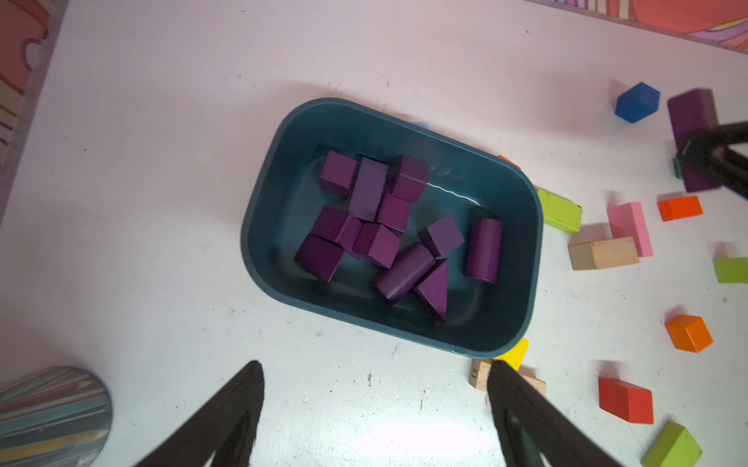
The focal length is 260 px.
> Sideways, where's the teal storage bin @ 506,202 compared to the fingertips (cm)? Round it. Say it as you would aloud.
right by thirteen centimetres
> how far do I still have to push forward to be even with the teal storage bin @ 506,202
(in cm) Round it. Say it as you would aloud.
nineteen centimetres
